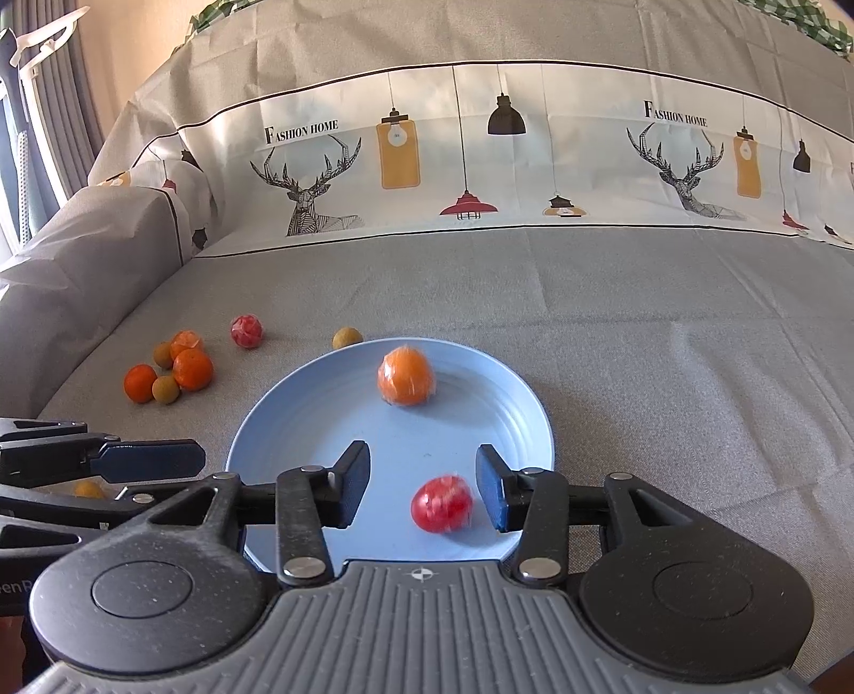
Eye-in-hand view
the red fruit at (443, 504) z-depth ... 7.6 inches.
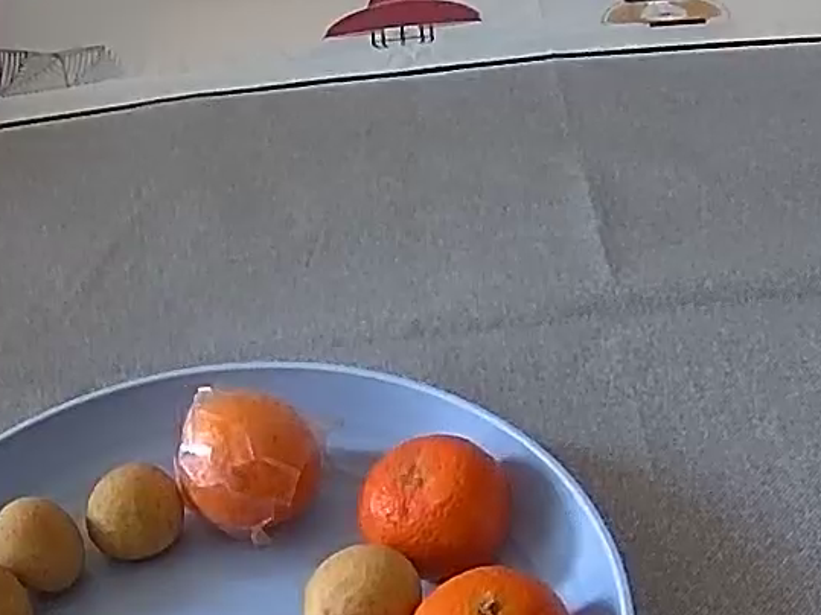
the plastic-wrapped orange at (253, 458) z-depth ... 11.4 inches.
